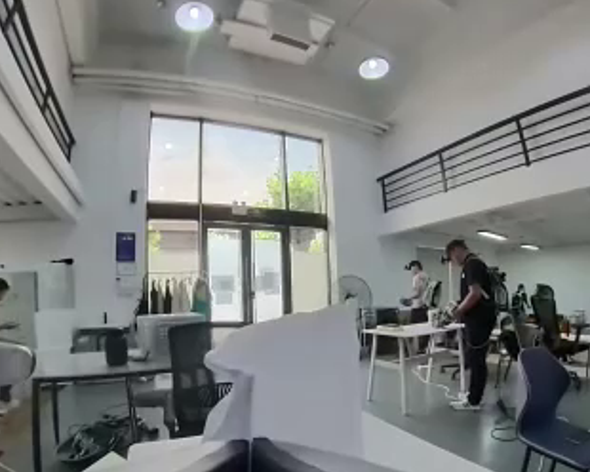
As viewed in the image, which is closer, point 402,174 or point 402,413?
point 402,413

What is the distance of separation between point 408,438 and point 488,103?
571.2cm

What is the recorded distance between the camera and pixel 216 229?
519.5cm

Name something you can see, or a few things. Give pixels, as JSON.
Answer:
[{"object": "sheet", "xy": [301, 375]}]

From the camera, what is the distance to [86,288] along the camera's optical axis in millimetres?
3667

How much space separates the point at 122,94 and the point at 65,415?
206.46 inches

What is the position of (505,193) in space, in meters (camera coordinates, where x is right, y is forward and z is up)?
(3.323, 4.230, 0.787)

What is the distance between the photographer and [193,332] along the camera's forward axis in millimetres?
1446

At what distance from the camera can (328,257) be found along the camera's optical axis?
20.086 ft

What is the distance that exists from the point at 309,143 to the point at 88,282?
530.3cm

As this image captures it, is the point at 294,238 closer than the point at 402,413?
No

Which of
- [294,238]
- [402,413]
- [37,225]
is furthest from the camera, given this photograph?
[294,238]

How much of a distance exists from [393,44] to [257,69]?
2.771 meters

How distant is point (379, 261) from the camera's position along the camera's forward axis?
20.782ft

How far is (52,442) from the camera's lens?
1.462 metres

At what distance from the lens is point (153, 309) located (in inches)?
161.87

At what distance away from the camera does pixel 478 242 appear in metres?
6.438

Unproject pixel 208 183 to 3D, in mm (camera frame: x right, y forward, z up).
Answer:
(-1588, 5289, 1013)
